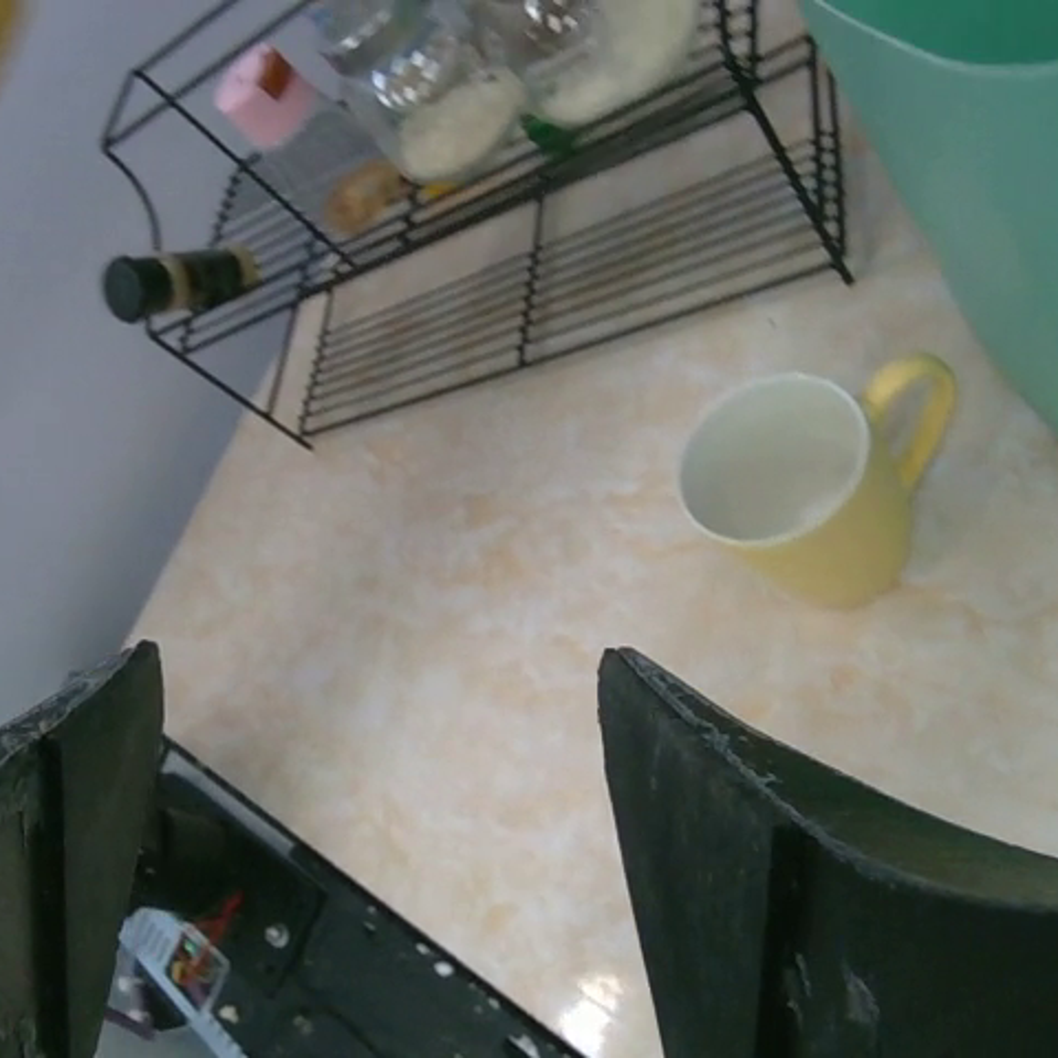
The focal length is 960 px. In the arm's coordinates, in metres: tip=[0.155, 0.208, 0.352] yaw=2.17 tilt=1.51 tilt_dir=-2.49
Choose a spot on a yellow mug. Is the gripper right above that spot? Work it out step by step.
Yellow mug: at (796, 479)
Going straight down, the gripper lands at: (941, 993)
Offset right in the image ≈ 0.014 m, ignoring height (the point only appears left of the landing spot because of the viewpoint)
Offset up in the image ≈ 0.214 m
Image right, in the arm's axes = (cos(yaw), sin(yaw)) = (cos(2.17), sin(2.17)) = (-0.564, 0.826)
Image up, in the arm's axes = (-sin(yaw), cos(yaw)) = (-0.826, -0.564)
Move = offset right · image right + offset up · image up = 0.014 · (-0.564, 0.826) + 0.214 · (-0.826, -0.564) = (-0.185, -0.109) m
Target = tip + move = (0.155, 0.208) + (-0.185, -0.109) = (-0.030, 0.099) m
Distance to move = √((-0.185)² + (-0.109)²) = 0.215 m
Lined up (within 0.02 m)? 0.215 ≥ 0.02, so no
